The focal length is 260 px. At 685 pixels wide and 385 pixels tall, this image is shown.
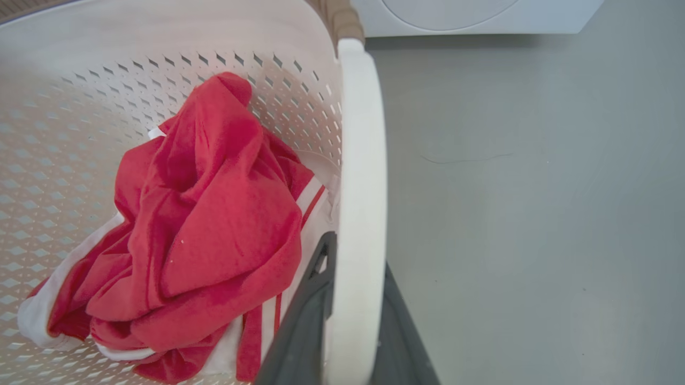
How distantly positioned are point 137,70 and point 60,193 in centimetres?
13.2

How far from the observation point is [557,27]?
0.663 ft

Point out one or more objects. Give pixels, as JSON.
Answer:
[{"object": "white appliance", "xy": [480, 16]}]

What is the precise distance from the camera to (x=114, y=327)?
14.7 centimetres

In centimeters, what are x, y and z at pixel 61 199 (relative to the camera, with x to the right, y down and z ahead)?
(-24.4, 0.6, 21.4)

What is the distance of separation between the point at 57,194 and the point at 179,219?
0.164 meters

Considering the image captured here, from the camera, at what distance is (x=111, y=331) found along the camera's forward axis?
0.477 ft

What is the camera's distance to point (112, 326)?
5.76 inches

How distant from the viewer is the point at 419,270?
224mm

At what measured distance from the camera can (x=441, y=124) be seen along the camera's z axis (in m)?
0.248

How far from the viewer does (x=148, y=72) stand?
0.616 ft

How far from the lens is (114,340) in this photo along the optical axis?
0.145m

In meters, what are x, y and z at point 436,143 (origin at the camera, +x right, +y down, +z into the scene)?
(0.090, -0.046, 0.246)
